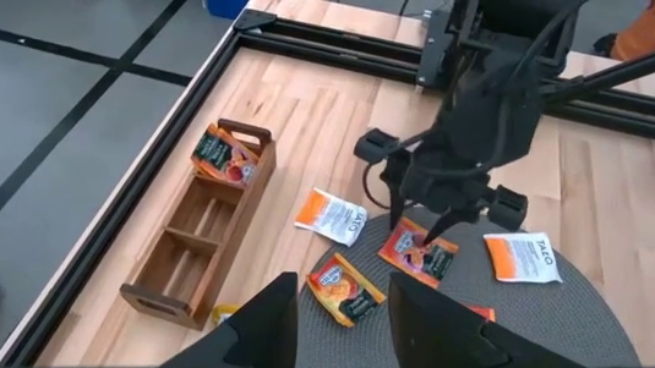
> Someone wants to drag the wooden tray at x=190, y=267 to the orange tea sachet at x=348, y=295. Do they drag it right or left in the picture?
right
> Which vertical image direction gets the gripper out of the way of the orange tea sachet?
up
